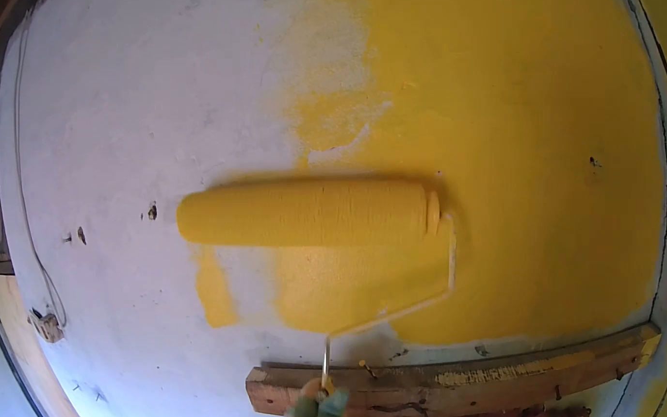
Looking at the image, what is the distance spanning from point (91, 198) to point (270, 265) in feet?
1.033

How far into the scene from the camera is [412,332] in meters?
0.293

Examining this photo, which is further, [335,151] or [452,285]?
[335,151]

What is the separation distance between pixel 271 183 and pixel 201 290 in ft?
0.571

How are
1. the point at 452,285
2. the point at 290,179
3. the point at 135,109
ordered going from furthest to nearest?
the point at 135,109 → the point at 290,179 → the point at 452,285

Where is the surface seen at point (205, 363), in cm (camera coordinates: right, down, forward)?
(-18.3, 22.0, 35.7)

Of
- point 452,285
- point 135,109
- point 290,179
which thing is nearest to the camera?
point 452,285

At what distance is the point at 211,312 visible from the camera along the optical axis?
1.100 ft

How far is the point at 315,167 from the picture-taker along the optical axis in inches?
11.20

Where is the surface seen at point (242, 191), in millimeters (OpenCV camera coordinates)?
(-81, -16, 257)

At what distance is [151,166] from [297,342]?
280mm

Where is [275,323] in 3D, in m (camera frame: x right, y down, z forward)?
(-0.067, 0.133, 0.322)

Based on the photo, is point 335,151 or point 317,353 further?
point 317,353

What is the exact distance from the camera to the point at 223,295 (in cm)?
32.8

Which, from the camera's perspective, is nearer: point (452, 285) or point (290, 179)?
point (452, 285)

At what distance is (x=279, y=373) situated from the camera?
0.312 meters

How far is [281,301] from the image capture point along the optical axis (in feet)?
1.034

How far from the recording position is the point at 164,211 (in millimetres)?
326

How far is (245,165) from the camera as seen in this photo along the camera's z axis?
29.6 centimetres

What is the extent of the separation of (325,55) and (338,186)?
5.30 inches

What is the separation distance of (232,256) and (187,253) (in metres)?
0.065

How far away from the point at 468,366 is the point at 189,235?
32.8 centimetres

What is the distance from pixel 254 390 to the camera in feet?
0.968
